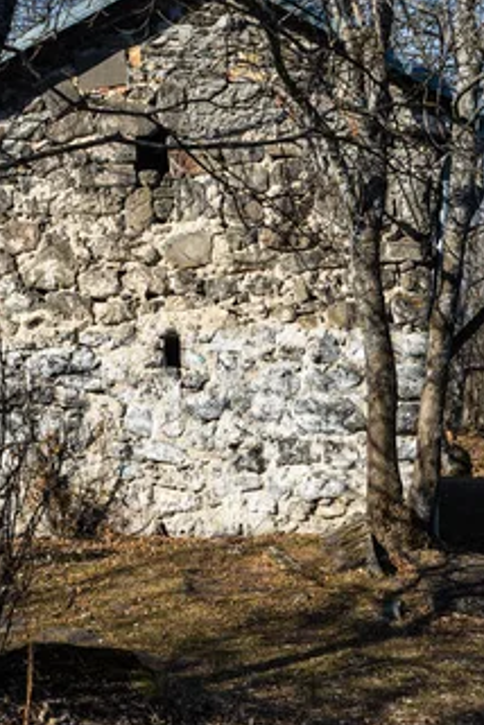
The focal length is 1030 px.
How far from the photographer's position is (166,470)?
744 cm

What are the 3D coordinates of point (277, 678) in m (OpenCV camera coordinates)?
(0.15, 1.40, 4.69)

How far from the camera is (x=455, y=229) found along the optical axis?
6476 millimetres

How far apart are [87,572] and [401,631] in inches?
81.5

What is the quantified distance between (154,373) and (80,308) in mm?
739

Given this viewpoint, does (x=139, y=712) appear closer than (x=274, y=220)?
Yes

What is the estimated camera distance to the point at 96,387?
24.6 feet

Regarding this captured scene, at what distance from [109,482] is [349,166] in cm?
287

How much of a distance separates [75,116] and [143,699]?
15.9 feet

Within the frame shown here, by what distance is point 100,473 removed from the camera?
748cm

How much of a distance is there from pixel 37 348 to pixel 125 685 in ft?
12.5

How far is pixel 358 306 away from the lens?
21.7ft

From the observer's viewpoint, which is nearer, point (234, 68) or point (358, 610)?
point (358, 610)

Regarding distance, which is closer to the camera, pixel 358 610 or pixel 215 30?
pixel 358 610

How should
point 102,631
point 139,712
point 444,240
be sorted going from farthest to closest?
point 444,240 → point 102,631 → point 139,712

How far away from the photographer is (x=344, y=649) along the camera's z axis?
5140 mm

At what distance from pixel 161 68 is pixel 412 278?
93.7 inches

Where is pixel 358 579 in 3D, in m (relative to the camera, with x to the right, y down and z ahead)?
(0.69, 1.28, 6.25)

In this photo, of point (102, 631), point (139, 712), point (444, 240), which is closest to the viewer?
point (139, 712)

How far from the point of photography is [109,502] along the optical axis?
735 cm

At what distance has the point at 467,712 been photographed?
4.42 meters

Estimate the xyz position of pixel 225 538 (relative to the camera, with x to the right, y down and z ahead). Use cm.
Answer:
(-12, 124, 738)

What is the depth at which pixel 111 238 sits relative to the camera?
24.5 feet
